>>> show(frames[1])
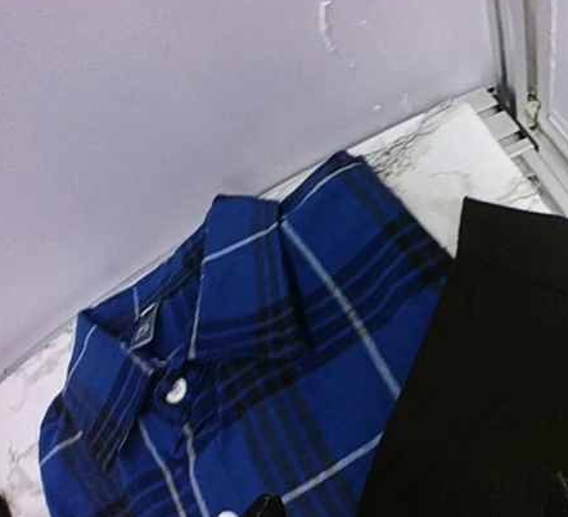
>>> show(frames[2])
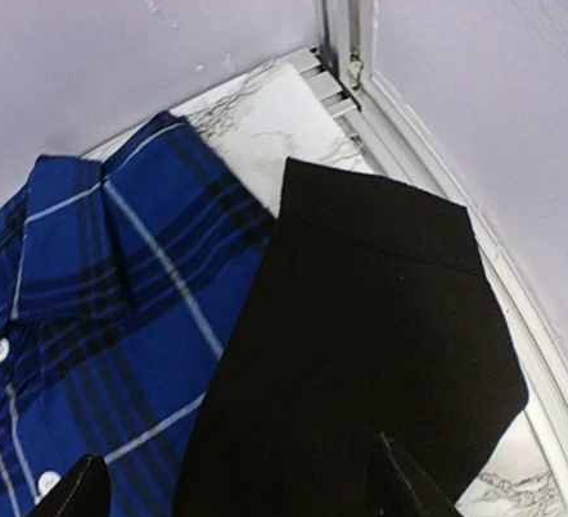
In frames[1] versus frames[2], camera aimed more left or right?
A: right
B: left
B
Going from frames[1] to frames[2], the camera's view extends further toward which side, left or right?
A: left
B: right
B
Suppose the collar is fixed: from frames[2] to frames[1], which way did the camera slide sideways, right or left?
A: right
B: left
B
